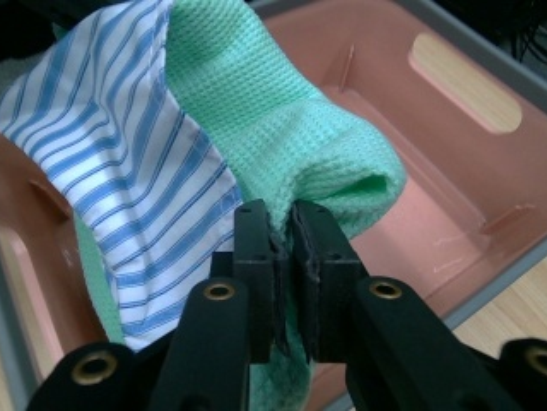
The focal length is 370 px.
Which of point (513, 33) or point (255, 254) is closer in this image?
point (255, 254)

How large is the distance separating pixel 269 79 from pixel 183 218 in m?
0.060

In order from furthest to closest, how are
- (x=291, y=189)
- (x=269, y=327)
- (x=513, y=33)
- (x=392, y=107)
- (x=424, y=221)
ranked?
(x=513, y=33)
(x=392, y=107)
(x=424, y=221)
(x=291, y=189)
(x=269, y=327)

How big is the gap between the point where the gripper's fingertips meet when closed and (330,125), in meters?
0.035

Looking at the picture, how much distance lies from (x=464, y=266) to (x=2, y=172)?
0.879 ft

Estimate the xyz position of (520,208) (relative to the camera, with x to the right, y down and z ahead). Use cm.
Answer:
(14.3, 0.2, 22.5)

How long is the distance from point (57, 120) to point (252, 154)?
0.074 m

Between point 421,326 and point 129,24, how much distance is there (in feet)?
0.352

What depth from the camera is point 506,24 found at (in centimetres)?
131.5

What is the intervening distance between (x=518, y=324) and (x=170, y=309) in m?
0.218

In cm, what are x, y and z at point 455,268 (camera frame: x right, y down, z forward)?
(11.2, 3.9, 23.8)

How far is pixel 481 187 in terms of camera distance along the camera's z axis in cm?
24.8

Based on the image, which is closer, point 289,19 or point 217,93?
point 217,93

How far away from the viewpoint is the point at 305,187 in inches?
4.26

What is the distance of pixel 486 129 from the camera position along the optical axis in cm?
23.2

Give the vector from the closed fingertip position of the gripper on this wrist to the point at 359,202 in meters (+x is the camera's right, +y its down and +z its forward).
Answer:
(0.026, -0.007, 0.007)

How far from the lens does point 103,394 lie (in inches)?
1.92

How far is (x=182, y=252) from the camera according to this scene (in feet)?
0.368

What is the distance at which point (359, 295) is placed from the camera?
0.225 feet

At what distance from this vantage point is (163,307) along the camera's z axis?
0.105 meters

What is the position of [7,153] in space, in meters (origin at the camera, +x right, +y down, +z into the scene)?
(-0.136, -0.027, 0.180)

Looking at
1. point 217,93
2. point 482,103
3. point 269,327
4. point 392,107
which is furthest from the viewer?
point 392,107

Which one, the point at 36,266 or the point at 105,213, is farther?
the point at 36,266

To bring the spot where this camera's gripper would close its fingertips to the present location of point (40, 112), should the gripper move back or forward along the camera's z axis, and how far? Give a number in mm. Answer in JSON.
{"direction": "forward", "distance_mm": 20}

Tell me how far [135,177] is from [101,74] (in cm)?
3.6

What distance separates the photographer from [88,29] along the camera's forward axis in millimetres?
107

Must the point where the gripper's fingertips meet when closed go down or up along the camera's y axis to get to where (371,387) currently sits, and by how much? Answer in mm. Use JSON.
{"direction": "down", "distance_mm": 25}
